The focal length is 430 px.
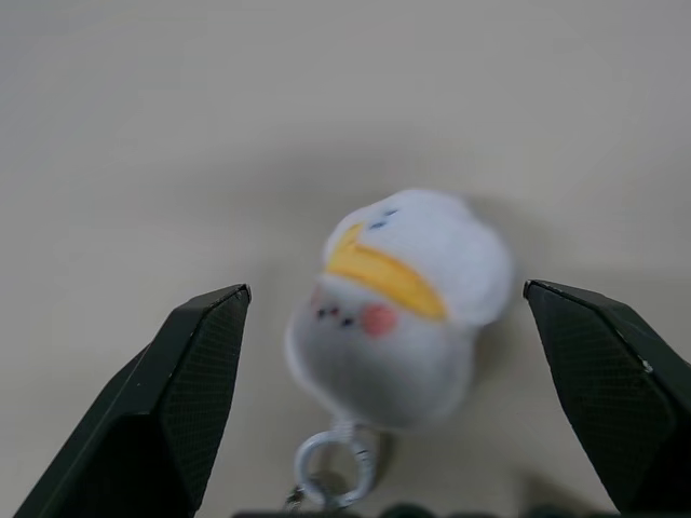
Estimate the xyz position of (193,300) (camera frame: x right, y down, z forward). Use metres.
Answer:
(-0.031, 0.009, 0.089)

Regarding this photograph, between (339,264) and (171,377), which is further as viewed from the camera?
(339,264)

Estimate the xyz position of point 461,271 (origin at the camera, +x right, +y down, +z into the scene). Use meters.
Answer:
(0.030, 0.003, 0.106)

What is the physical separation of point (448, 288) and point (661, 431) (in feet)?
0.166

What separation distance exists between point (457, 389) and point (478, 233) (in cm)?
4.0

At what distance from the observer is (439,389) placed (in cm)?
9.9

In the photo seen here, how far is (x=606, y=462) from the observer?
0.241 ft

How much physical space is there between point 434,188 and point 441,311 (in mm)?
47

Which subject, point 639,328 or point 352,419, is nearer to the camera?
point 639,328

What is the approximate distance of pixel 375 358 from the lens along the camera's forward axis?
0.326 feet

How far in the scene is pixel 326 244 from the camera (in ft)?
0.429

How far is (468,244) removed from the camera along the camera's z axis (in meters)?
0.109

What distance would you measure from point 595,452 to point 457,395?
0.103 feet

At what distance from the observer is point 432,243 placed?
0.108 meters

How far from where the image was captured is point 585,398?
3.13 inches

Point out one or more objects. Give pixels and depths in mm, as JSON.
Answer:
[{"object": "small white plush duck charm", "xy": [406, 314], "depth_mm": 100}]

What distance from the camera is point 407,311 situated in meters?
0.100
